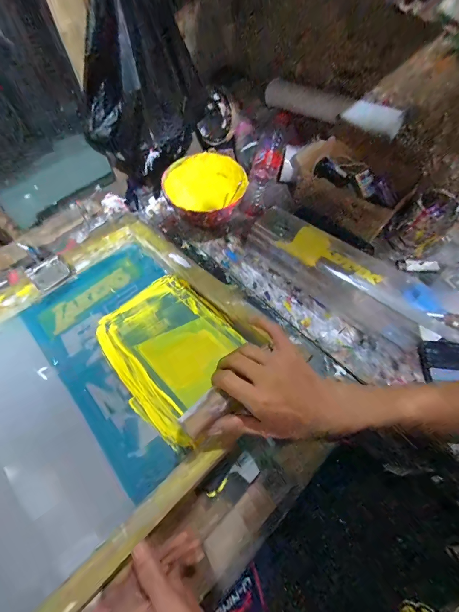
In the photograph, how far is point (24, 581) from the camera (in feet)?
1.13

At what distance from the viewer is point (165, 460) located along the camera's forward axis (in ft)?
1.19

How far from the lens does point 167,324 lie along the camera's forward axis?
0.47 metres

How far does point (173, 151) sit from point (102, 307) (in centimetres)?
42.2

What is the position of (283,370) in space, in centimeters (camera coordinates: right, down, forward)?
(5.5, 6.6, 28.9)

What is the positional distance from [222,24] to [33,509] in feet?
3.08

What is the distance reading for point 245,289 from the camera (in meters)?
0.55

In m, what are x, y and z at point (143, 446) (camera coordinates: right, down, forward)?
(-0.116, 0.188, 0.376)

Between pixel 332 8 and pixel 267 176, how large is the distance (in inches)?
11.45

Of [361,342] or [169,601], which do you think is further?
[361,342]

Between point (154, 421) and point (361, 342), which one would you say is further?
point (361, 342)

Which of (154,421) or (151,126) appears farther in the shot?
(151,126)

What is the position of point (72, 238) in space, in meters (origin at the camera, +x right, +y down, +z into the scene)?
(-0.310, -0.134, 0.556)

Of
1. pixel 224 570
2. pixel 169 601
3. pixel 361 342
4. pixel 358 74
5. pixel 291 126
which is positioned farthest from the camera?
pixel 291 126

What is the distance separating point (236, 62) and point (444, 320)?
698 mm

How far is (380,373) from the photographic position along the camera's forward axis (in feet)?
1.52

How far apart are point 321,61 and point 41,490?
91.0 centimetres

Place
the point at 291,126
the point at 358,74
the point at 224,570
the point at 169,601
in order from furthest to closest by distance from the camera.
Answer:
the point at 291,126
the point at 358,74
the point at 224,570
the point at 169,601

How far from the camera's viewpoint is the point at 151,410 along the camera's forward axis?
1.310 ft

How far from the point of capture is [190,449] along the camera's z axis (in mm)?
365

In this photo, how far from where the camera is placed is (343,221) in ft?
1.94

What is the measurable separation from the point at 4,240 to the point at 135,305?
42.8cm

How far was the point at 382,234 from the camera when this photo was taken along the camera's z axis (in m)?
0.57
